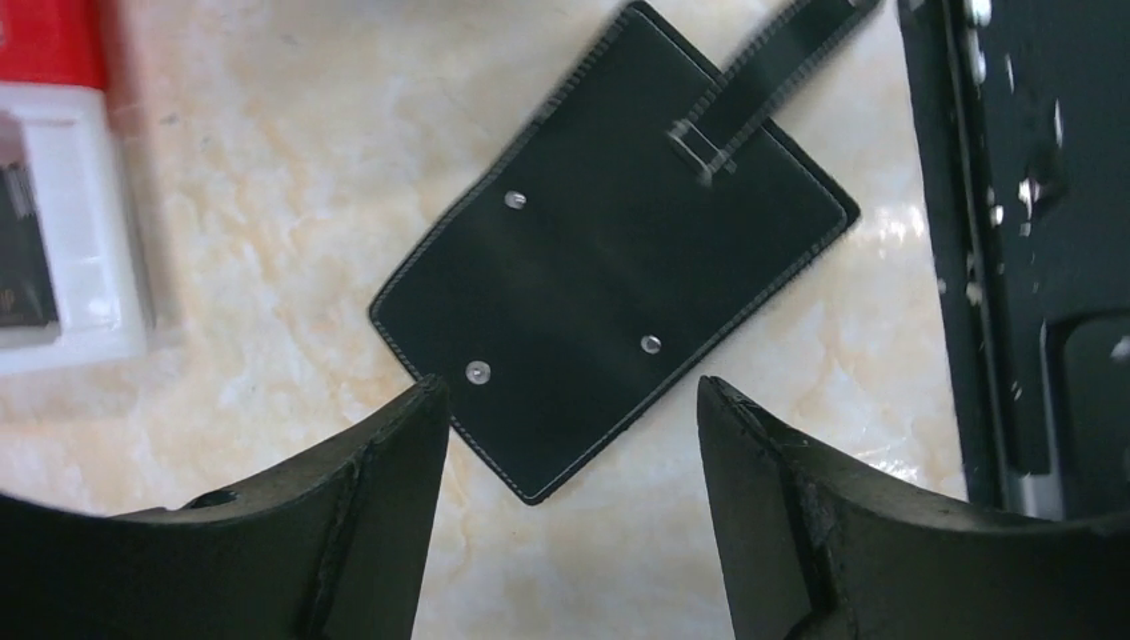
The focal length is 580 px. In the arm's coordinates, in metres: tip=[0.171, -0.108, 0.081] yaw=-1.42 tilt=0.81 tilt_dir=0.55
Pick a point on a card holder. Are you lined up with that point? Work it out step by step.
Card holder: pixel (649, 212)
Where the gripper would land if lowered straight down: (641, 350)
Gap right in the image ≈ 0.003 m
Gap up in the image ≈ 0.048 m
Image right, in the arm's axes = (cos(yaw), sin(yaw)) = (cos(-1.42), sin(-1.42)) = (0.150, -0.989)
Image up, in the arm's axes = (-sin(yaw), cos(yaw)) = (0.989, 0.150)
Move = gap right · image right + gap up · image up = 0.003 · (0.150, -0.989) + 0.048 · (0.989, 0.150) = (0.048, 0.004) m
Goal = tip + move = (0.171, -0.108) + (0.048, 0.004) = (0.219, -0.104) m
Length of the move = √(0.048² + 0.004²) = 0.048 m
Lined up (within 0.02 m)? 0.048 ≥ 0.02, so no
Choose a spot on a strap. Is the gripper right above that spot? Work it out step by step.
Strap: pixel (782, 54)
Where the gripper would land if lowered straight down: (641, 350)
Gap right in the image ≈ 0.045 m
Gap up in the image ≈ 0.095 m
Image right, in the arm's axes = (cos(yaw), sin(yaw)) = (cos(-1.42), sin(-1.42)) = (0.150, -0.989)
Image up, in the arm's axes = (-sin(yaw), cos(yaw)) = (0.989, 0.150)
Move = gap right · image right + gap up · image up = 0.045 · (0.150, -0.989) + 0.095 · (0.989, 0.150) = (0.101, -0.030) m
Goal = tip + move = (0.171, -0.108) + (0.101, -0.030) = (0.272, -0.138) m
Length of the move = √(0.101² + (-0.030)²) = 0.105 m
Lined up (within 0.02 m)? 0.105 ≥ 0.02, so no
